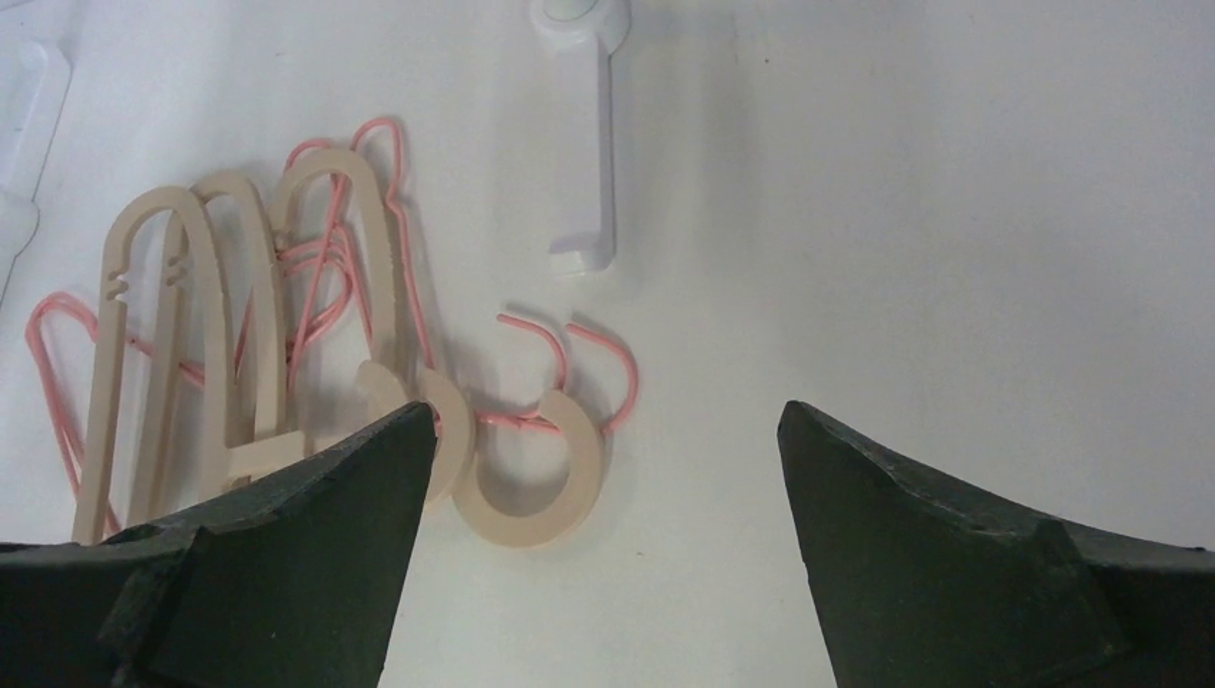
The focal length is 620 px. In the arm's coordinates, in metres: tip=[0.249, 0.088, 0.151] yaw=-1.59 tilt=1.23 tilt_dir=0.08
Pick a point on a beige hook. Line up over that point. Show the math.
Beige hook: at (512, 531)
Where the gripper would land: (699, 479)
Offset right in the image ≈ -0.087 m
Offset up in the image ≈ -0.023 m
Image right, in the arm's axes = (cos(yaw), sin(yaw)) = (cos(-1.59), sin(-1.59)) = (-0.019, -1.000)
Image up, in the arm's axes = (-sin(yaw), cos(yaw)) = (1.000, -0.019)
Move = offset right × image right + offset up × image up = -0.087 × (-0.019, -1.000) + (-0.023) × (1.000, -0.019) = (-0.021, 0.087) m
Target = tip + move = (0.249, 0.088) + (-0.021, 0.087) = (0.228, 0.175) m
Length of the move = √((-0.021)² + 0.087²) = 0.089 m
Lined up before moving (within 0.02 m)? 0.089 ≥ 0.02, so no
